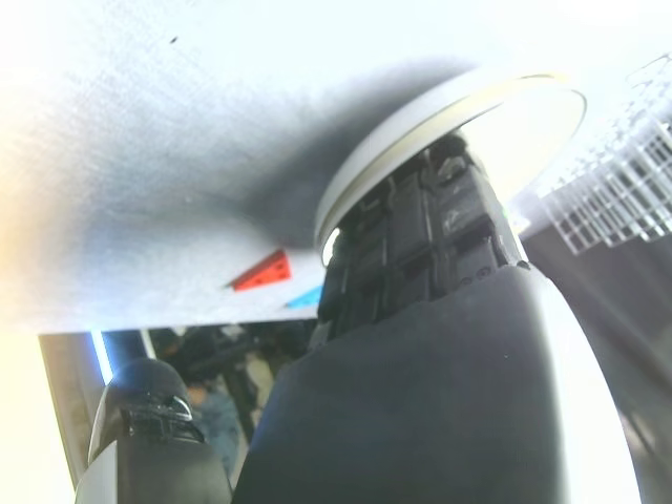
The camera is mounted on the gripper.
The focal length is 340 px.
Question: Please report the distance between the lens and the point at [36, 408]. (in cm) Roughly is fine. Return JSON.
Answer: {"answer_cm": 40}

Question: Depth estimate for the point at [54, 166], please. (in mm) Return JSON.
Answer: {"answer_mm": 119}

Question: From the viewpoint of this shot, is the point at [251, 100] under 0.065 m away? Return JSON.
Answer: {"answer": false}

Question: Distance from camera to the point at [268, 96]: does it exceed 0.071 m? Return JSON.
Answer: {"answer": true}

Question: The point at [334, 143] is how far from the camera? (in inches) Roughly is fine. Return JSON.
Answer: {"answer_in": 7}

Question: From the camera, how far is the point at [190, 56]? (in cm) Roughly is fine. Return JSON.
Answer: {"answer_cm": 11}

